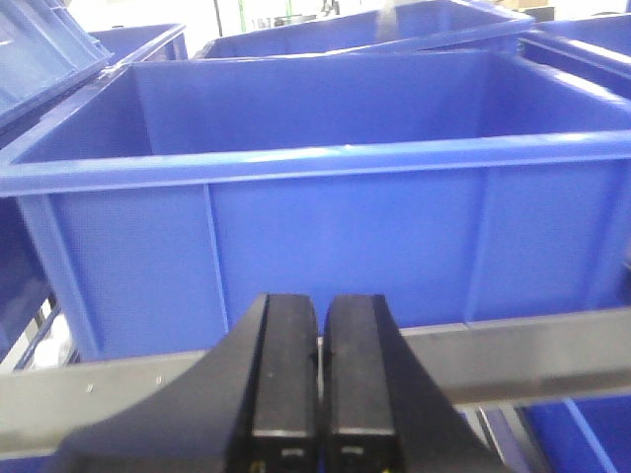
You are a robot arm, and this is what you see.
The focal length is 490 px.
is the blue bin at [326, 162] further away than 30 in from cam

no

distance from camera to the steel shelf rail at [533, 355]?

17.0 in, roughly.

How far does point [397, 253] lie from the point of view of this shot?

About 14.6 in from the camera.

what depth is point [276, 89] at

23.9 in or so.

